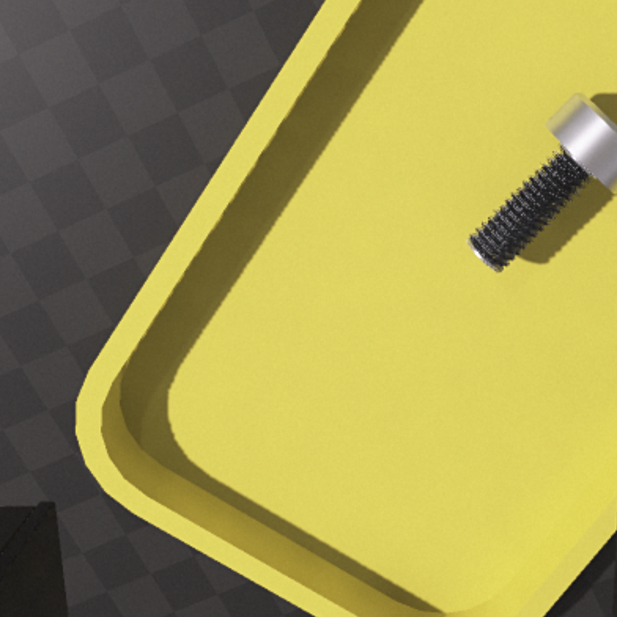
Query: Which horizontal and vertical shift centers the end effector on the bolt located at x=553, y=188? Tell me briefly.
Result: The offset is 4.1 cm to the right and 2.7 cm up.
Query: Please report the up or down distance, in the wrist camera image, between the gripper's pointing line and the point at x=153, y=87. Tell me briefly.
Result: Target offset 4.8 cm up.
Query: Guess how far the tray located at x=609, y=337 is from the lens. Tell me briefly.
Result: Roughly 24.0 cm.
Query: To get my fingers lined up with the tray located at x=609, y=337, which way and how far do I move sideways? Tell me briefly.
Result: Should be 5.9 cm to the right.
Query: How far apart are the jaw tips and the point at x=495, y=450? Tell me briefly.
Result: 12.9 cm from the fingertips.
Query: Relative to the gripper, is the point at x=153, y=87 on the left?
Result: yep
